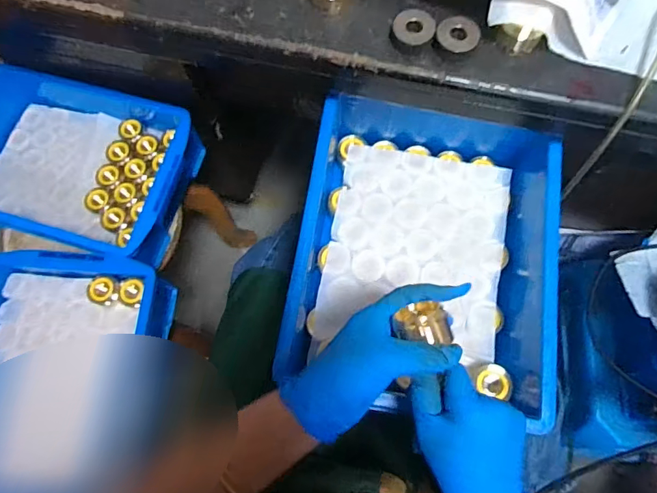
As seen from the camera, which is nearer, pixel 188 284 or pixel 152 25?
pixel 152 25

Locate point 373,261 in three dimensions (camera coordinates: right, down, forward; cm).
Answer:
(5.5, 1.8, 54.9)

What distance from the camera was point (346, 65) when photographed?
1.456 feet

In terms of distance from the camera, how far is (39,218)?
69.8 cm

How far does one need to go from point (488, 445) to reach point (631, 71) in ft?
1.209

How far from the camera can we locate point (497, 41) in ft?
1.438

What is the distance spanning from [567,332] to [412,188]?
1.235 ft

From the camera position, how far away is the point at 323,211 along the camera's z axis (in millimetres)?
581

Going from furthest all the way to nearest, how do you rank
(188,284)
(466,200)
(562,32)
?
(188,284)
(466,200)
(562,32)

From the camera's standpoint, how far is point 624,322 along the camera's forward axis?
0.658 metres

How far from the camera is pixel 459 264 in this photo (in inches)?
21.46

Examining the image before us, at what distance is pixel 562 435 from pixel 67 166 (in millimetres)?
886

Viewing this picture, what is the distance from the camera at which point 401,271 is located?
0.547 metres

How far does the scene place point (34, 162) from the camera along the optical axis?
731 millimetres

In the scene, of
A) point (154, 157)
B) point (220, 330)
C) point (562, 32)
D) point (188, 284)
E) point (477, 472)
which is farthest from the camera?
point (188, 284)

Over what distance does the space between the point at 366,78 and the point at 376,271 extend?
0.219 m

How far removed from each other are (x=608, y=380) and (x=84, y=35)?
2.953 ft

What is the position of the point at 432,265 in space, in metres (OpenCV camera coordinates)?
(0.125, 0.023, 0.546)

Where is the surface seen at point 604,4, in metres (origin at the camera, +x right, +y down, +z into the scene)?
(0.256, -0.224, 0.424)

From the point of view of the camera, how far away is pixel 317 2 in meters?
0.450

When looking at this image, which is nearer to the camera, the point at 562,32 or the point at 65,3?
the point at 562,32

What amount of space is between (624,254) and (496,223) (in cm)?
18.4

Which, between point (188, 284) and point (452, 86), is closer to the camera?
point (452, 86)
